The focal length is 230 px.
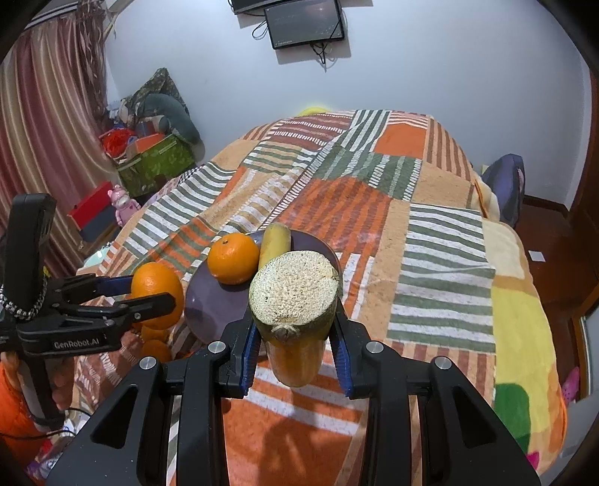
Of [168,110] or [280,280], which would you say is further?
[168,110]

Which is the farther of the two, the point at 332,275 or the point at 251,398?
the point at 251,398

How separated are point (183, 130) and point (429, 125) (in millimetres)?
1523

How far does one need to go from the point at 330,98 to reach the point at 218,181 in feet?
3.304

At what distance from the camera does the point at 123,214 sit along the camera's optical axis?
0.843 metres

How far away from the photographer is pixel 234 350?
0.077 meters

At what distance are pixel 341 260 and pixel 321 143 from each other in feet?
1.221

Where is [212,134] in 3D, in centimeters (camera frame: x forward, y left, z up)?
(148.0, 59.0, 83.1)

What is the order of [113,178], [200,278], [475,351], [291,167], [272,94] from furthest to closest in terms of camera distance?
[113,178] > [272,94] > [291,167] > [200,278] > [475,351]

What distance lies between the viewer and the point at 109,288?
173 millimetres

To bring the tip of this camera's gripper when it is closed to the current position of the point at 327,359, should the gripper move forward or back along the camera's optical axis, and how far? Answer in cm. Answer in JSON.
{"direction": "forward", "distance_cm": 6.6}

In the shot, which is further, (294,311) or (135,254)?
(135,254)

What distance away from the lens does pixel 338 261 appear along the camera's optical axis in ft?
0.895

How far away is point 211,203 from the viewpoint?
0.467 metres

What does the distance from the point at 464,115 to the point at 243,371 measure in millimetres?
1527

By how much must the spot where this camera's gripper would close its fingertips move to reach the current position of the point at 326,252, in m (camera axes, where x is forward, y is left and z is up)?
(0.151, -0.040, 0.031)

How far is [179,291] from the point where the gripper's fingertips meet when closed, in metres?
0.120

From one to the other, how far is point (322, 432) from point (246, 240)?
0.727 feet

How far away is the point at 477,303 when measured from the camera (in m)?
0.198

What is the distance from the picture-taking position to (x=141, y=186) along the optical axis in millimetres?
1352

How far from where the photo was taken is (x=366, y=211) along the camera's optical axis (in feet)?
1.115

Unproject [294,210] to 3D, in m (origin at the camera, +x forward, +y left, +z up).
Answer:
(0.370, -0.002, 0.061)

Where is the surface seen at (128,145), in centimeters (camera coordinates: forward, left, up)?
(119.1, 113.9, 71.5)

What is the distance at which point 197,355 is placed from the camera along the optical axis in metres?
0.071

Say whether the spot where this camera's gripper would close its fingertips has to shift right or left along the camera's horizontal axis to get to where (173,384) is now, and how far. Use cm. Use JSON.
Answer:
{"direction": "left", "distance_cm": 4.2}

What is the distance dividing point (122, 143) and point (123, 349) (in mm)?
1669

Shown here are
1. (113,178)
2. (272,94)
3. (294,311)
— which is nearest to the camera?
(294,311)
